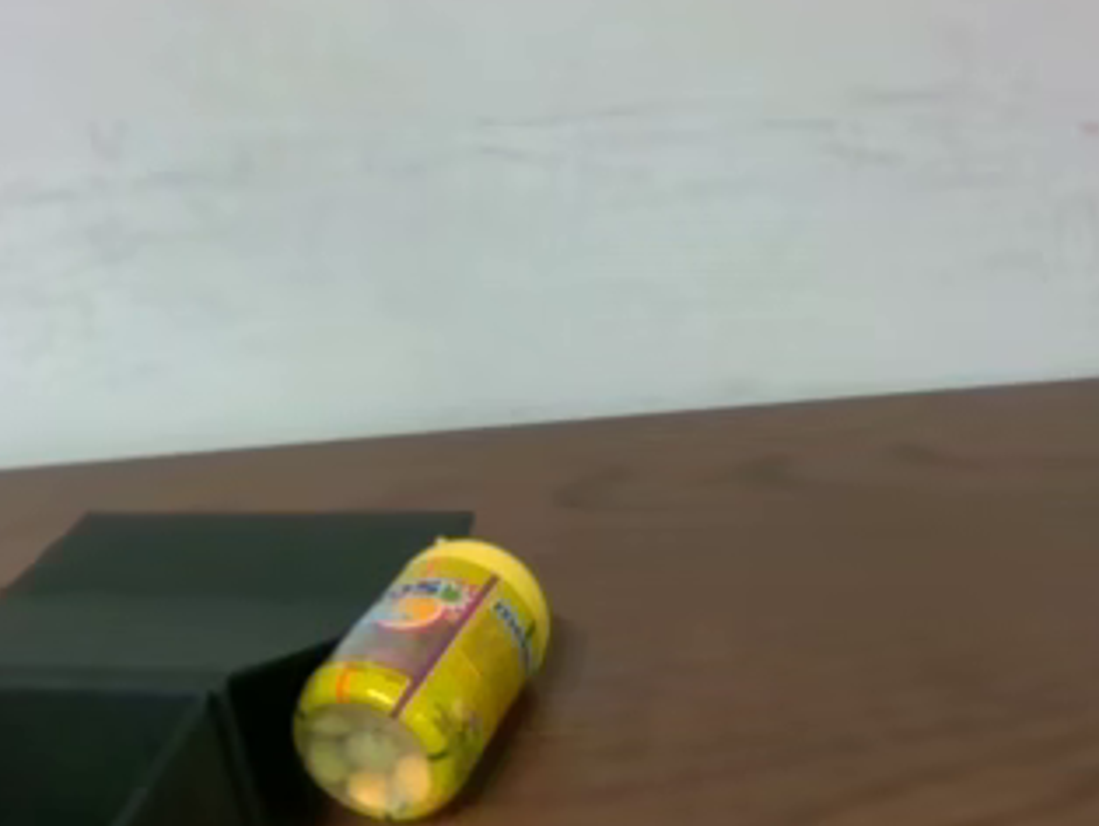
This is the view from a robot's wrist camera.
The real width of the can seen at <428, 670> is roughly 5 cm.
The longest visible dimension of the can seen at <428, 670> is 10 cm.
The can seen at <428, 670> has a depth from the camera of 34 cm.
